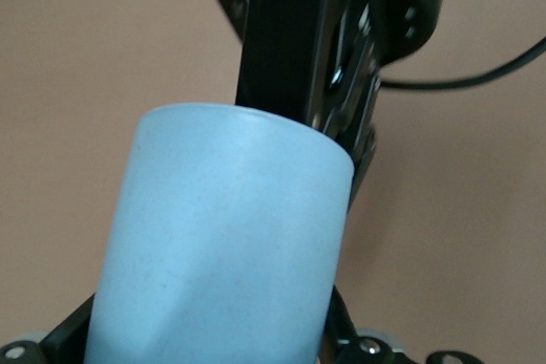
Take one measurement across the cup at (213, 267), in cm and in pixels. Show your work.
Physical size ≈ 6.4 cm
Opposite edges: (107, 245), (331, 293)
Size in pixels = √((331 − 107)² + (293 − 245)²) = 229 px
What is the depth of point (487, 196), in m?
0.475
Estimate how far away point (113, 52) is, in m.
0.486
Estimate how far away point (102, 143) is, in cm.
45.3
